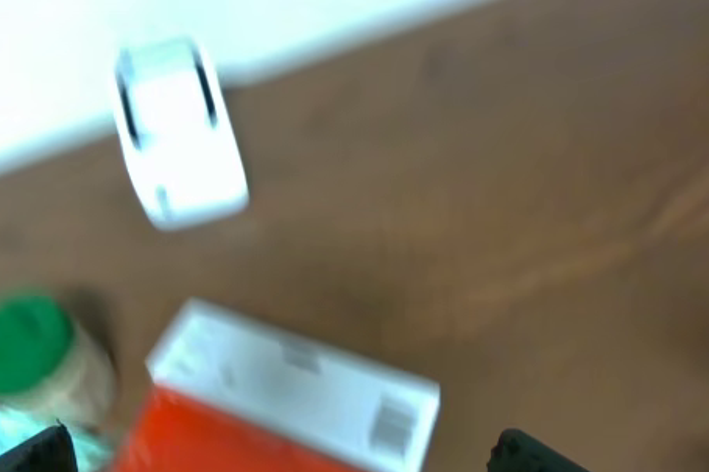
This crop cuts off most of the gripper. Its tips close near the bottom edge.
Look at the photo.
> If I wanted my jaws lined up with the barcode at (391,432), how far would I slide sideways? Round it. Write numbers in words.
right: seven centimetres
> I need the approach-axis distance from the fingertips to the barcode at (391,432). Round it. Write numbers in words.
eighteen centimetres
